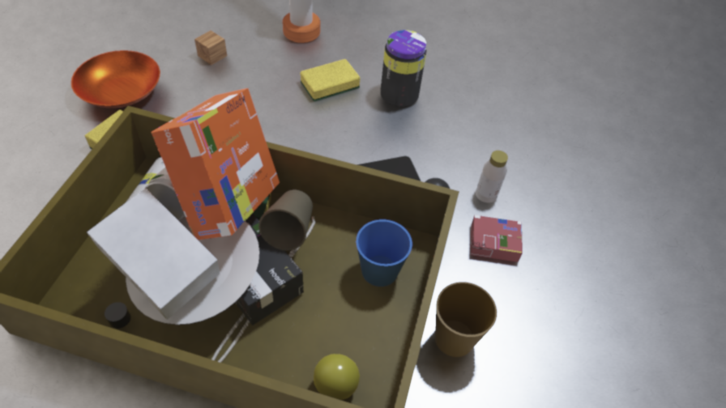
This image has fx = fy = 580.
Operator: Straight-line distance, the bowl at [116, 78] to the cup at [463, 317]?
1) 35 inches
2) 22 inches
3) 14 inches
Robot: 1
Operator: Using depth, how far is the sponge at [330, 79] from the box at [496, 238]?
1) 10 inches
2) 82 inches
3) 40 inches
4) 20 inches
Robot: 4
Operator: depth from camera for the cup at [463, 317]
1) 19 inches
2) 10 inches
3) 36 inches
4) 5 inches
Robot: 3
